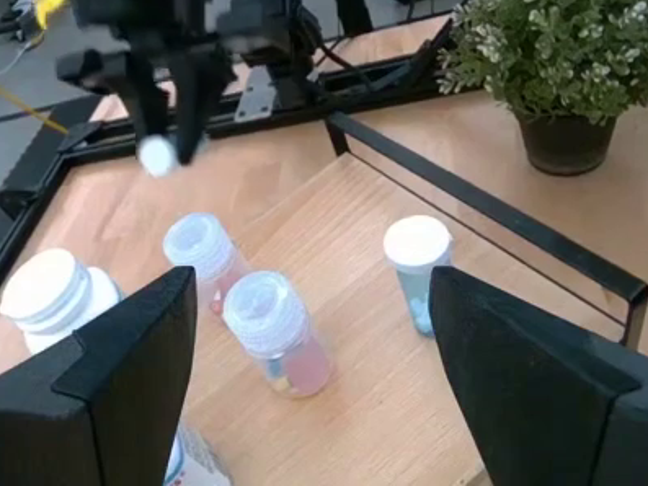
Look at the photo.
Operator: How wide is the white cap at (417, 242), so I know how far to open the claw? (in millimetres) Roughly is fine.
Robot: 26
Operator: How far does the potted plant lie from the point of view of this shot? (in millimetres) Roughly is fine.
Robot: 334
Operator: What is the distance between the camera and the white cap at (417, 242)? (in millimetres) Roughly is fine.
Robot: 215
